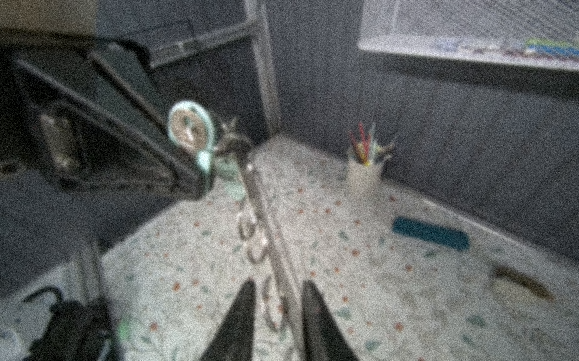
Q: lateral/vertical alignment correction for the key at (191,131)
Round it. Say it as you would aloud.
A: Four centimetres to the left; six centimetres up
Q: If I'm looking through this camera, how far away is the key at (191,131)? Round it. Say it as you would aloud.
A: Nine centimetres
